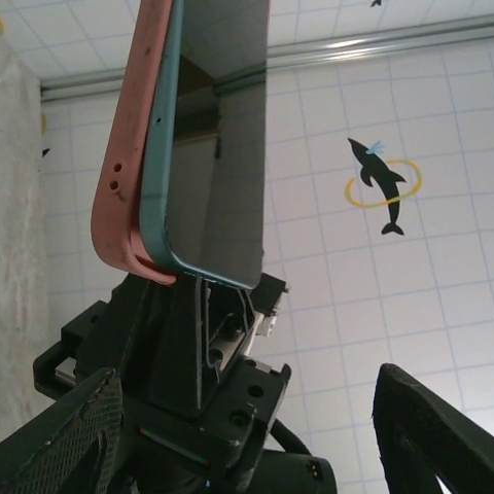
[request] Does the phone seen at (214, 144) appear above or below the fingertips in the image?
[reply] above
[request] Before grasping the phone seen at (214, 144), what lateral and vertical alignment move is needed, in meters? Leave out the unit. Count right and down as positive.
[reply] -0.010, -0.045
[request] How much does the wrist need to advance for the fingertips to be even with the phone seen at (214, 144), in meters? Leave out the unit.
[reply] 0.055
